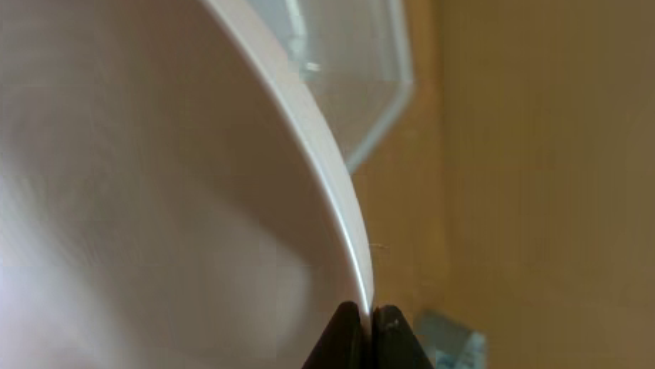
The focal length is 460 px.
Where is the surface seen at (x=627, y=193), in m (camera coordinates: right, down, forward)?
(0.392, 0.012, 0.570)

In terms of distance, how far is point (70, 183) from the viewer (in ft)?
0.522

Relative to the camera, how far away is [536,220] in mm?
701

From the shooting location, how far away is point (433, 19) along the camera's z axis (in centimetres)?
58.2

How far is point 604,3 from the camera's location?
0.450 m

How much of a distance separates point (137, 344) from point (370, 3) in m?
0.275

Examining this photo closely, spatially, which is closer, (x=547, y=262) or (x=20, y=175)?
(x=20, y=175)

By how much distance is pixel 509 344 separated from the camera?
96.2cm

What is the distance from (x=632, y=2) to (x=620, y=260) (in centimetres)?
38.4

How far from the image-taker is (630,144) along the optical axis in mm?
526

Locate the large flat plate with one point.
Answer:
(126, 158)

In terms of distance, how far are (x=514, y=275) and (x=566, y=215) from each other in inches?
7.82

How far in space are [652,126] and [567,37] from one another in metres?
0.142

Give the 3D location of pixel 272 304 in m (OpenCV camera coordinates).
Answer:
(-0.015, 0.034, 0.137)

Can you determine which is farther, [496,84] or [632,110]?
[496,84]

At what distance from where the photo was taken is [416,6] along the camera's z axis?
0.542m

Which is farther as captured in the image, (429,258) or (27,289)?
(429,258)

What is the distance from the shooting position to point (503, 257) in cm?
80.3
